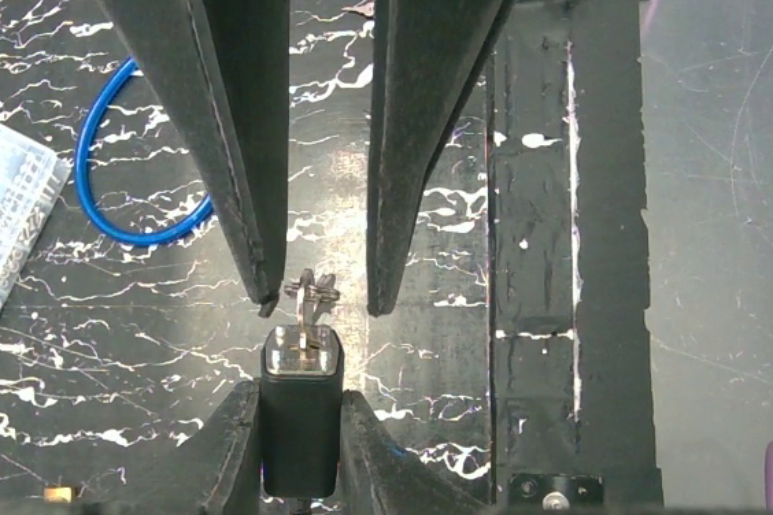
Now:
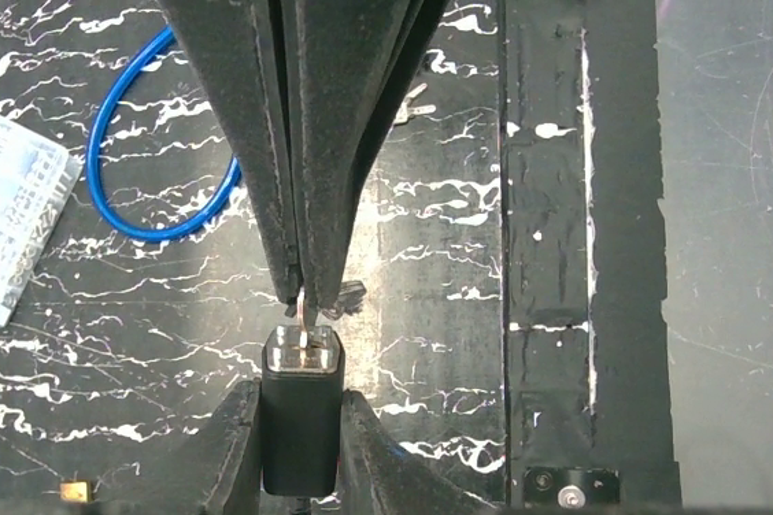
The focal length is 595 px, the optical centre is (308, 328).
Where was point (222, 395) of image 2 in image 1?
[212, 399]
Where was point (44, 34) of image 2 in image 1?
[34, 37]
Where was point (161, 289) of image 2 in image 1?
[148, 293]
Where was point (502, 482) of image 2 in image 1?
[487, 489]
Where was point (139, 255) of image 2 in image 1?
[126, 259]
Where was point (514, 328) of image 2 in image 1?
[500, 335]
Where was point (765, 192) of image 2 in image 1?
[745, 204]
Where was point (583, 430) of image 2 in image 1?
[567, 437]
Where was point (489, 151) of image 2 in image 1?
[477, 160]
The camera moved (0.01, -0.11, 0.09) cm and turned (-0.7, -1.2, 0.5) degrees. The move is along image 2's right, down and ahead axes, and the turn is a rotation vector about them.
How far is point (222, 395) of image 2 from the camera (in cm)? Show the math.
Same point in image 1: (212, 399)
Lens distortion: small
Without the rotation = (212, 399) rotated by (0.7, 1.2, -0.5) degrees = (225, 392)
Disparity in x = 225 − 222 = 3 px, too small to triangulate
Depth ≈ 54.9 cm
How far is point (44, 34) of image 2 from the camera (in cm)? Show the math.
Same point in image 1: (34, 37)
Lens distortion: small
Without the rotation = (34, 37) rotated by (0.7, 1.2, -0.5) degrees = (45, 33)
Disparity in x = 45 − 44 = 1 px, too small to triangulate
Depth ≈ 64.4 cm
